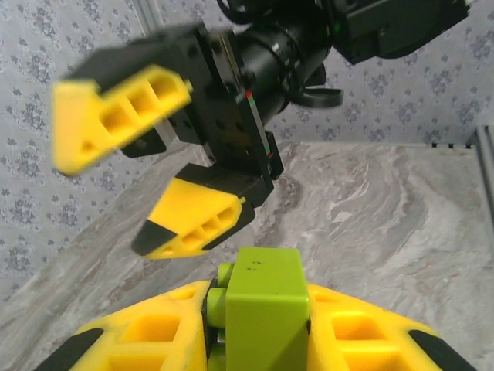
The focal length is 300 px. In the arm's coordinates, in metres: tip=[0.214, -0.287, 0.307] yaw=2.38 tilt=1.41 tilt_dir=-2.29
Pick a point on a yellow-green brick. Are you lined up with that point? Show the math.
Yellow-green brick: pixel (262, 297)
Spot straight below the gripper: (255, 300)
Offset right in the image ≈ 0.006 m
Offset up in the image ≈ -0.014 m
Image right, in the arm's axes = (cos(yaw), sin(yaw)) = (cos(2.38), sin(2.38)) = (-0.724, 0.690)
Image up, in the arm's axes = (-sin(yaw), cos(yaw)) = (-0.690, -0.724)
Move = offset right × image right + offset up × image up = 0.006 × (-0.724, 0.690) + (-0.014) × (-0.690, -0.724) = (0.005, 0.014) m
New position = tip + move = (0.214, -0.287) + (0.005, 0.014) = (0.219, -0.273) m
Distance to move = √(0.005² + 0.014²) = 0.015 m
Lined up (within 0.02 m)? 0.015 < 0.02, so yes
